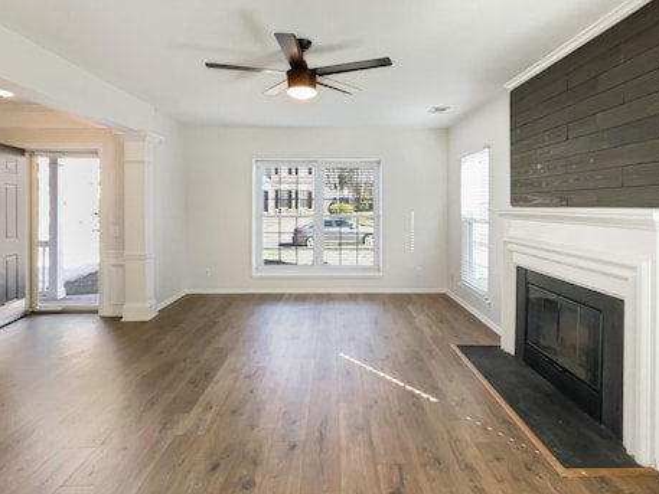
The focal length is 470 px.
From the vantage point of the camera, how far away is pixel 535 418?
294 centimetres

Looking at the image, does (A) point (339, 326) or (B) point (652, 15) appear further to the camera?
(A) point (339, 326)

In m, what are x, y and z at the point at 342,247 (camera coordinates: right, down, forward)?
(0.22, 0.01, 7.71)

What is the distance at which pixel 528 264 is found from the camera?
3827 mm

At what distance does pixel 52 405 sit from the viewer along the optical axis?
129 inches

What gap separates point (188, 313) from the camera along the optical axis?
6203mm

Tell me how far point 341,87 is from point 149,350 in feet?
10.4

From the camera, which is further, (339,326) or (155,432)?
(339,326)

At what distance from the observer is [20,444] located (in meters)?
2.71

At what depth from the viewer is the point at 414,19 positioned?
10.2 feet

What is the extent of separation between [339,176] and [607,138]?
5087 millimetres

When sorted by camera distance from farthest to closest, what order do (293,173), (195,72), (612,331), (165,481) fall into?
1. (293,173)
2. (195,72)
3. (612,331)
4. (165,481)

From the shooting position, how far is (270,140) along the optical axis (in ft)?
24.4

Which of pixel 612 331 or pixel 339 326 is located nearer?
pixel 612 331

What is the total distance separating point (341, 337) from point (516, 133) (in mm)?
2658

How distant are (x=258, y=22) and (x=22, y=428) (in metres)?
3.00

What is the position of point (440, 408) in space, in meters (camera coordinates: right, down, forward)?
(0.76, 1.11, 3.13)

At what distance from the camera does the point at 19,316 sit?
6.02m

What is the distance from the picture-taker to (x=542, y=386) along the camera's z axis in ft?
11.4

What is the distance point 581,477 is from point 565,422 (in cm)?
65

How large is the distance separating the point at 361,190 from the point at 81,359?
477cm

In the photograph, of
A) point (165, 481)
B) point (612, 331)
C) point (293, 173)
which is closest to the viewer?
point (165, 481)

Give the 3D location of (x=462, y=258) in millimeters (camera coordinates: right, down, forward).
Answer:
(1948, 177, 6765)
